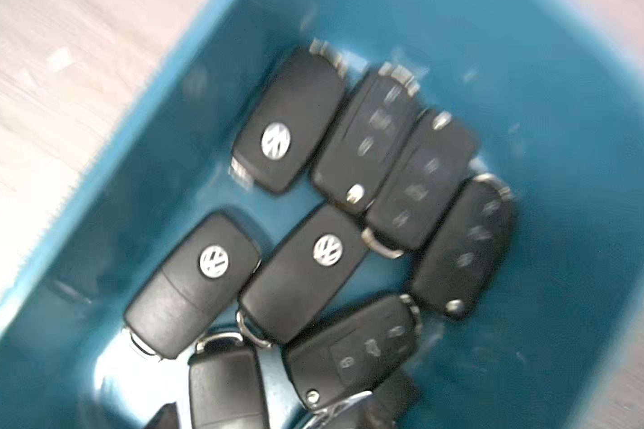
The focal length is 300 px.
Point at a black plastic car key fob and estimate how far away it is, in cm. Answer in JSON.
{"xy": [347, 354], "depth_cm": 13.2}
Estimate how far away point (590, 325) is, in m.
0.106
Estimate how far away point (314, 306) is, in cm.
13.0
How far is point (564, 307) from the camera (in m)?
0.116
